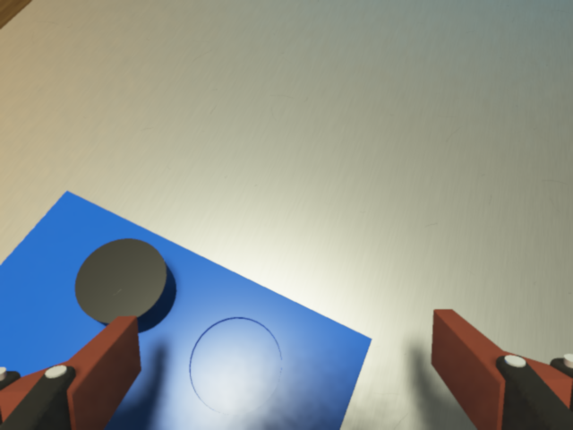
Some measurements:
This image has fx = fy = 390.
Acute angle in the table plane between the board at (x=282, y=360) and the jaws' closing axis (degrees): 27
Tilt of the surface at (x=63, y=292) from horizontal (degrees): 0
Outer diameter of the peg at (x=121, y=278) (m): 0.04
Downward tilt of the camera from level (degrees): 62
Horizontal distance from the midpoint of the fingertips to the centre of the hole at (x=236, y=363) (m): 0.02
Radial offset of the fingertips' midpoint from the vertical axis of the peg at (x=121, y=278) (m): 0.08
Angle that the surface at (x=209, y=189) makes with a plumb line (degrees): 90
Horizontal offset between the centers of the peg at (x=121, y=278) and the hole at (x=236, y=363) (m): 0.06
